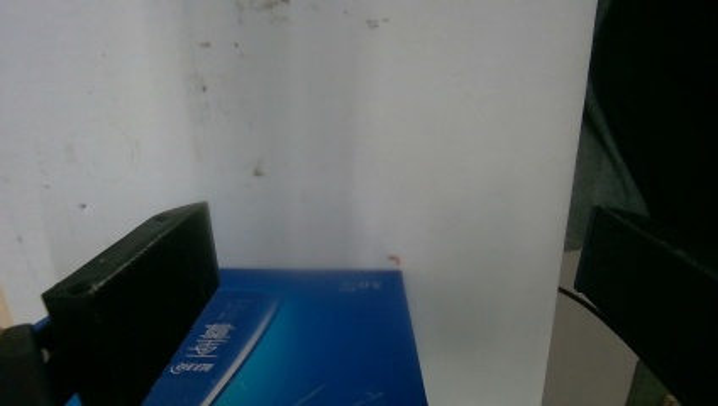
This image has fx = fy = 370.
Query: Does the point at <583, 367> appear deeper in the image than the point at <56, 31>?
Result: yes
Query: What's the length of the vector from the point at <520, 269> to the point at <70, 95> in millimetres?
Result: about 394 millimeters
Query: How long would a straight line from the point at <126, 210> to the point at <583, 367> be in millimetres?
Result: about 1211 millimeters
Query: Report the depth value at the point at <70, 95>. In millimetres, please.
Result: about 285 millimeters
